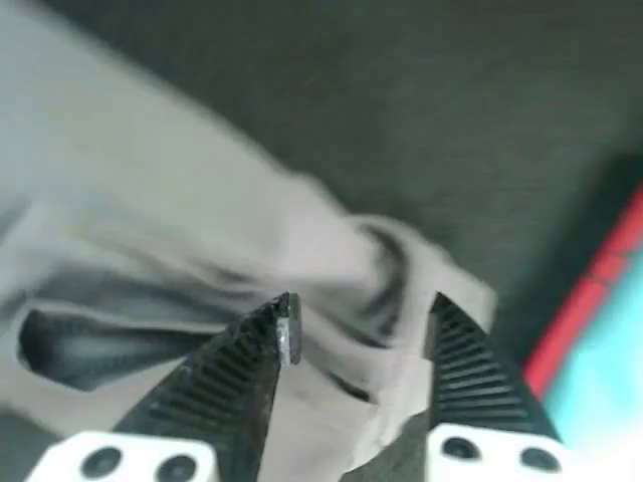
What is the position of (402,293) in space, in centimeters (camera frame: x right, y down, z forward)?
(3.0, 2.0, 15.7)

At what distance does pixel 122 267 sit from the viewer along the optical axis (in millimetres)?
155

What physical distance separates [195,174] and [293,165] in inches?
1.34

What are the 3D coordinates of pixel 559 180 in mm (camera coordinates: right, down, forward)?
(88, -20, 166)

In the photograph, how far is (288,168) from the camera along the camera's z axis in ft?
0.53

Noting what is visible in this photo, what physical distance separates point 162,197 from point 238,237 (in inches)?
1.15

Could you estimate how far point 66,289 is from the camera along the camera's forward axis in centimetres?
15.5

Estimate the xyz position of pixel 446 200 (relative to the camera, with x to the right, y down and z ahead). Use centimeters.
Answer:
(4.7, -1.2, 16.6)

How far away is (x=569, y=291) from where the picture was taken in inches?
6.96

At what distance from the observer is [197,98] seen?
15.4 cm

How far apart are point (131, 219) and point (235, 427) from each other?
0.307ft

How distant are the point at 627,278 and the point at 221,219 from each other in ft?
0.44

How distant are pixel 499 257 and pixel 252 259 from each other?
0.09m

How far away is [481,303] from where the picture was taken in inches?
6.86

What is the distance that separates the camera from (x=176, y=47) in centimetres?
15.0

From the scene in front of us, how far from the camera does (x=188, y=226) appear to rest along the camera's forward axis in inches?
6.07

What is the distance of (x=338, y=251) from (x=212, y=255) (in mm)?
43

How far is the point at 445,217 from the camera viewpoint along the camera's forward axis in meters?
0.17
